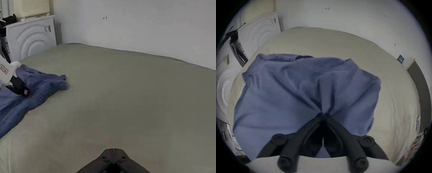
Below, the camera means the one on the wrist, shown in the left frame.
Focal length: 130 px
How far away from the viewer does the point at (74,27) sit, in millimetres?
~1279mm
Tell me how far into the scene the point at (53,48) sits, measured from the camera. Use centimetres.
~116.6cm
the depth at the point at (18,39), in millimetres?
~943mm
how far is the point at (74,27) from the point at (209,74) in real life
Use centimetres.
~131.2cm
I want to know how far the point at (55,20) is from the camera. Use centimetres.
~136.9cm
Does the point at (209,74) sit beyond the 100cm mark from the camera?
no
